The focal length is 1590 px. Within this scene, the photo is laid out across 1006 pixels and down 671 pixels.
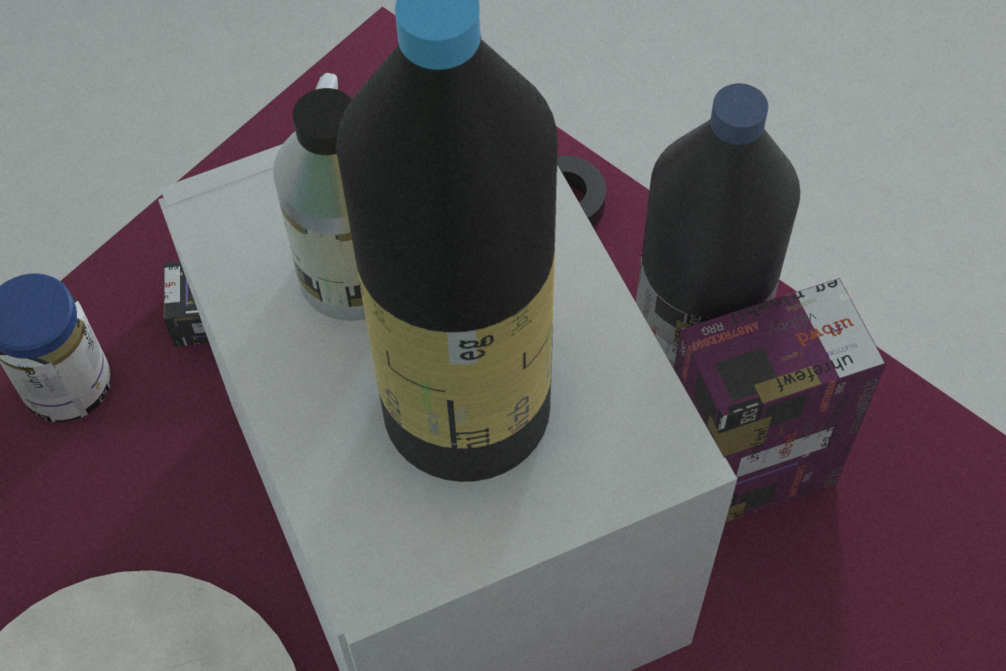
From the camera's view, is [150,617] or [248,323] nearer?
[248,323]

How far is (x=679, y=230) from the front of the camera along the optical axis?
0.916 metres

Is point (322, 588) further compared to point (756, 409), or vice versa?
point (756, 409)

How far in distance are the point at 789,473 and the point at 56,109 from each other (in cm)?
169.3

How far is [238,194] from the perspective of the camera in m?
0.902

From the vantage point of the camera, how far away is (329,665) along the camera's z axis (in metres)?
1.034

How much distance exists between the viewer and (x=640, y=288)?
102.2cm

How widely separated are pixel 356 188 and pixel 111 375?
56.9 centimetres

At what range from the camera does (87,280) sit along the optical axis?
46.51 inches

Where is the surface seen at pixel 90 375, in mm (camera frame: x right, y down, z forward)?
(-283, 28, 1093)

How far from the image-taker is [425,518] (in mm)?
803

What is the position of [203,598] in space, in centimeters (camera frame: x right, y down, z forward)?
(-19.5, 17.1, 103.7)

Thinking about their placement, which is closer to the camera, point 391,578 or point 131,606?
point 391,578

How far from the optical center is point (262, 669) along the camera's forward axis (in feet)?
3.337

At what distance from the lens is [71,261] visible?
2292mm

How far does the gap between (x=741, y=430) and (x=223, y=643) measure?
363 millimetres

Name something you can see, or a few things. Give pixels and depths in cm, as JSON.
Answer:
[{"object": "jar", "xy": [50, 349], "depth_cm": 104.0}, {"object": "box", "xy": [782, 390], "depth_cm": 93.1}]

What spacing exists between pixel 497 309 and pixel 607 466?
17.5cm
